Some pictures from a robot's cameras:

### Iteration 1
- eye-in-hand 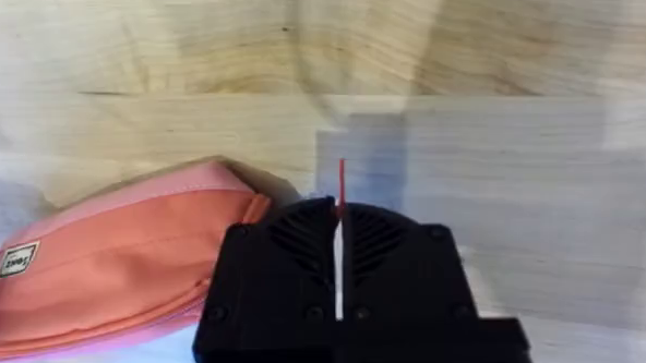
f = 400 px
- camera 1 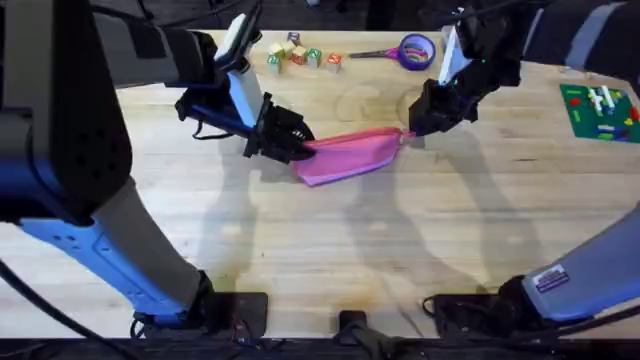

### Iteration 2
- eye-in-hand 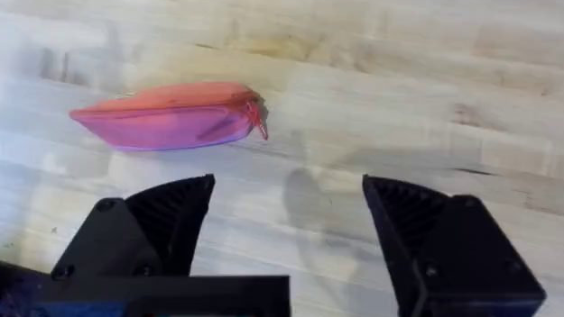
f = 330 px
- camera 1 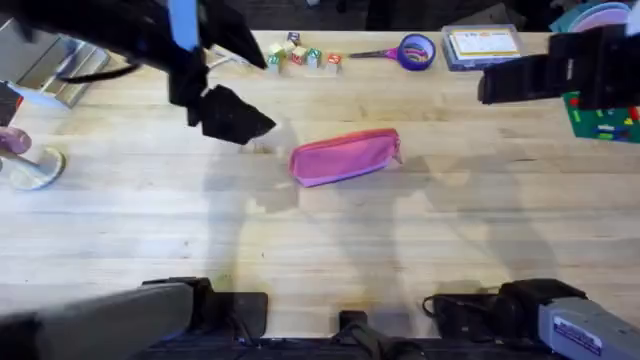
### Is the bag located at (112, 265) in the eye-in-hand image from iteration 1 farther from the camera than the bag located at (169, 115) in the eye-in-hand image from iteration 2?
nope

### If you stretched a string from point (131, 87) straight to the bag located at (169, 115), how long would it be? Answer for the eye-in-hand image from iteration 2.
14.5cm

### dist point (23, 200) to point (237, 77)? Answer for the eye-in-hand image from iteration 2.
38.1cm

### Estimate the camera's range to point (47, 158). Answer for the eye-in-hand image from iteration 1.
28.0cm

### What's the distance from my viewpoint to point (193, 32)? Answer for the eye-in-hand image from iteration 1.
20.7cm

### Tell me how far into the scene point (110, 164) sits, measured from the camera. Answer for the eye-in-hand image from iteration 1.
26.7cm

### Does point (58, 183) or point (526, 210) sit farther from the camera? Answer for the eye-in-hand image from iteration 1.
point (58, 183)

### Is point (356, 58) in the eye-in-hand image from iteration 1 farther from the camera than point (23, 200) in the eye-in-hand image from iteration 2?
nope

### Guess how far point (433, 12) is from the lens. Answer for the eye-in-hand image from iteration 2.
43.4cm

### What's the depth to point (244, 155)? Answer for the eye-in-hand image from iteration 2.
46.7cm

